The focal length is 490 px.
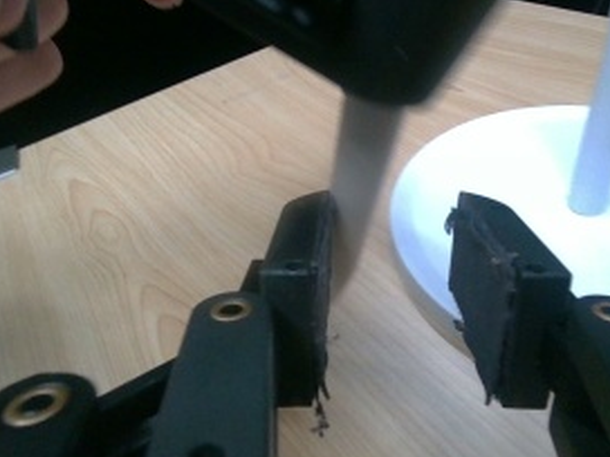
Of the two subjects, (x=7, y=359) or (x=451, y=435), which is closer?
(x=451, y=435)

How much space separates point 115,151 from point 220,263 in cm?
18.5

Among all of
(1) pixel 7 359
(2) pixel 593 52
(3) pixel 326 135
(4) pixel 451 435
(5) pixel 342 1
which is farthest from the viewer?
(2) pixel 593 52

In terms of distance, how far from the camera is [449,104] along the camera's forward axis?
14.64 inches

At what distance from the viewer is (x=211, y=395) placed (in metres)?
0.06

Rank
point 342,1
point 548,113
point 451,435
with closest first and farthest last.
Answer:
point 342,1, point 451,435, point 548,113

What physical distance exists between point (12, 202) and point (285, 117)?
0.22 m

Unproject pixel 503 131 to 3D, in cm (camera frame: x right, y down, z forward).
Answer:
(13.1, -6.5, 31.1)

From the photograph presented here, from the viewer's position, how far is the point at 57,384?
61mm

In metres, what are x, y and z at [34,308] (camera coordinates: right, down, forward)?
(-0.151, 0.045, 0.288)

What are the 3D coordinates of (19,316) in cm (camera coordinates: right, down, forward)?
(-15.8, 4.9, 28.5)

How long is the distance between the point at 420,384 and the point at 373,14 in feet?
0.58

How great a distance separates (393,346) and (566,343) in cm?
15.6

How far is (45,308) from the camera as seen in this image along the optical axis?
0.29 m

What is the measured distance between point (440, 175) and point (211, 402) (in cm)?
25.6

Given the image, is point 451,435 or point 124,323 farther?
point 124,323

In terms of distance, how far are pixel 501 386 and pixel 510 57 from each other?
1.334ft

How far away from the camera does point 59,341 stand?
265mm

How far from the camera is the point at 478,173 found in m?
0.28

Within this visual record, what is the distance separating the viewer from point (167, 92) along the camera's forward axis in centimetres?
48.7

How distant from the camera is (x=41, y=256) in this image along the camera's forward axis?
1.058 ft

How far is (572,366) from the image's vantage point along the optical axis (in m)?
0.07

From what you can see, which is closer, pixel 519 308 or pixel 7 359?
pixel 519 308
